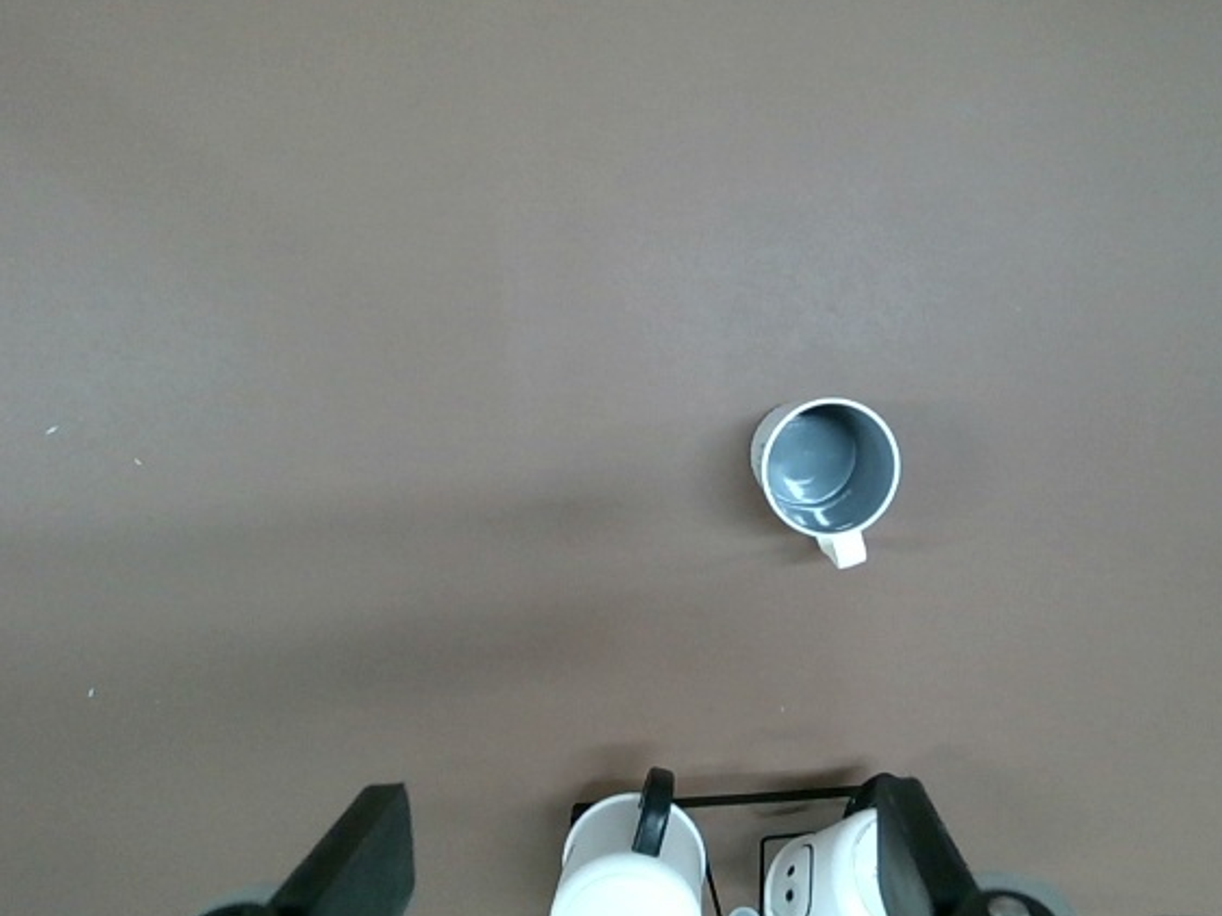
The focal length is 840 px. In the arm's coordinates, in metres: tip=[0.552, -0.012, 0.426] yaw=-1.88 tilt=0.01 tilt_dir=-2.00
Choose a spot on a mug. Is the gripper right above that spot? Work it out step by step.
Mug: pixel (821, 901)
Going straight down, the gripper lands at: (672, 507)
Offset right in the picture ≈ 0.085 m
Offset up in the picture ≈ -0.213 m
Picture right, in the arm's axes = (cos(yaw), sin(yaw)) = (cos(-1.88), sin(-1.88)) = (-0.304, -0.953)
Picture up, in the arm's axes = (-sin(yaw), cos(yaw)) = (0.953, -0.304)
Move = offset right × picture right + offset up × picture up = 0.085 × (-0.304, -0.953) + (-0.213) × (0.953, -0.304) = (-0.229, -0.016) m
Target = tip + move = (0.552, -0.012) + (-0.229, -0.016) = (0.323, -0.028) m
Distance to move = √((-0.229)² + (-0.016)²) = 0.230 m
Lined up (within 0.02 m)? 0.230 ≥ 0.02, so no
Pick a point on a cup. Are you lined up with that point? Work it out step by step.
Cup: pixel (624, 912)
Going straight down, the gripper lands at: (672, 507)
Offset right in the picture ≈ -0.028 m
Offset up in the picture ≈ -0.205 m
Picture right, in the arm's axes = (cos(yaw), sin(yaw)) = (cos(-1.88), sin(-1.88)) = (-0.304, -0.953)
Picture up, in the arm's axes = (-sin(yaw), cos(yaw)) = (0.953, -0.304)
Move = offset right × picture right + offset up × picture up = -0.028 × (-0.304, -0.953) + (-0.205) × (0.953, -0.304) = (-0.187, 0.089) m
Target = tip + move = (0.552, -0.012) + (-0.187, 0.089) = (0.365, 0.077) m
Distance to move = √((-0.187)² + 0.089²) = 0.207 m
Lined up (within 0.02 m)? 0.207 ≥ 0.02, so no
